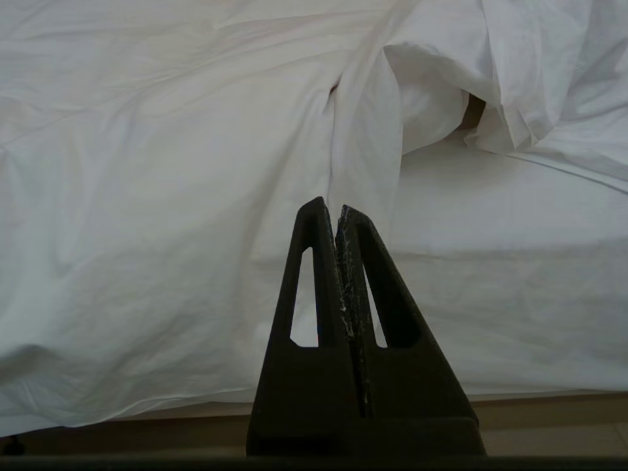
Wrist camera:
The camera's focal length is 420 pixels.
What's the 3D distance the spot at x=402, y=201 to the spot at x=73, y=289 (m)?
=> 0.226 metres
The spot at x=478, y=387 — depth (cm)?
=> 33.9 centimetres
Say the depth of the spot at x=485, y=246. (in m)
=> 0.283 metres
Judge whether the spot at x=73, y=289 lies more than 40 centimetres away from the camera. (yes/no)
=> No
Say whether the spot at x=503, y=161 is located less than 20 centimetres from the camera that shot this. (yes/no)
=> No
